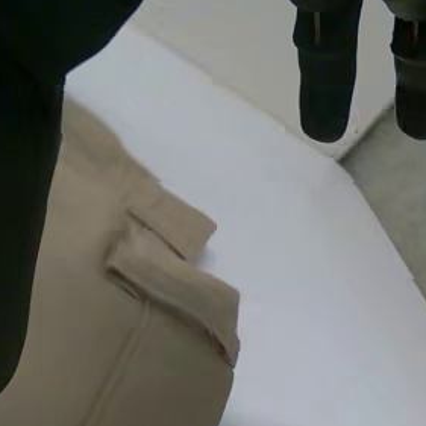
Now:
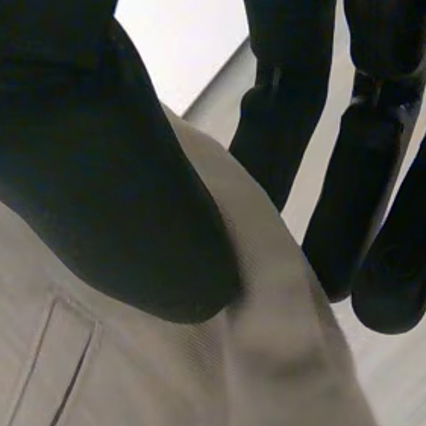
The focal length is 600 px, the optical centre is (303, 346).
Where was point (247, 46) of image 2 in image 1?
out of view
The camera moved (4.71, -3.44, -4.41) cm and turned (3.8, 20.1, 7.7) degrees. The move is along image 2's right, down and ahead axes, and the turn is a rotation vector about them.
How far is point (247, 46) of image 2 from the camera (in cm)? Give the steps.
Match in image 1: out of view, so can't triangulate
Depth ~ 85.2 cm
